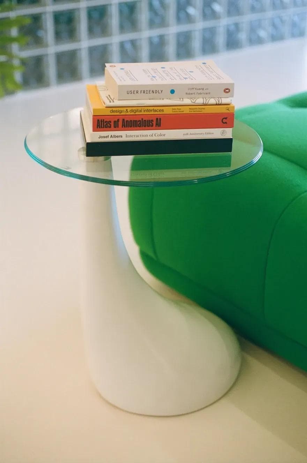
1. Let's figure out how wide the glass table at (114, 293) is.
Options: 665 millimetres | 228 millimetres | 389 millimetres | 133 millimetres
389 millimetres
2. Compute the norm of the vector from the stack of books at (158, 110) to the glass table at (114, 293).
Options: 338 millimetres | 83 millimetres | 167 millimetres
338 millimetres
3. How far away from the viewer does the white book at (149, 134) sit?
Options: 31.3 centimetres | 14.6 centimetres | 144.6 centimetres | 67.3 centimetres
144.6 centimetres
